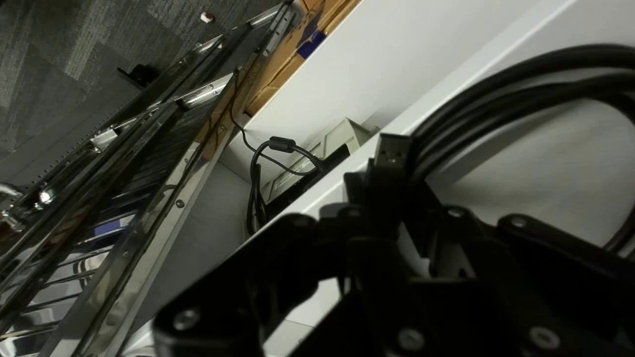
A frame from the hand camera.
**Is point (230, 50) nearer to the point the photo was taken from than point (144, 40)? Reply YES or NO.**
YES.

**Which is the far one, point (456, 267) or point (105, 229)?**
point (105, 229)

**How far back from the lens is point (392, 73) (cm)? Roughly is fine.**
50

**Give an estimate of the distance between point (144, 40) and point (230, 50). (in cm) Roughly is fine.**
64

